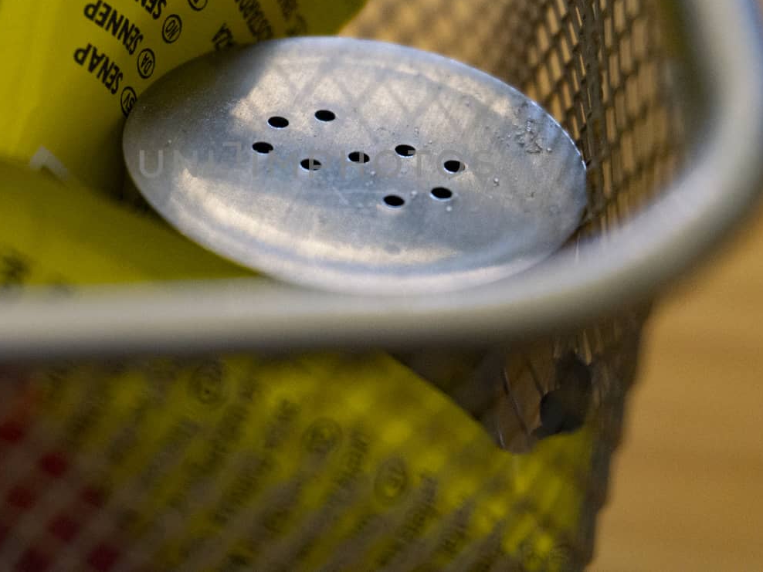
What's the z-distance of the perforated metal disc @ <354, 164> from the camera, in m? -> 0.171 m.
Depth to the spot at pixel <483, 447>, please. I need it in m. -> 0.154 m.
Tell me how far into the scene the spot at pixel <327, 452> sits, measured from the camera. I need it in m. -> 0.148 m.
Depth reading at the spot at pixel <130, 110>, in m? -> 0.180 m.
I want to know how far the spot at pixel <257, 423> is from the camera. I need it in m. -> 0.145 m.
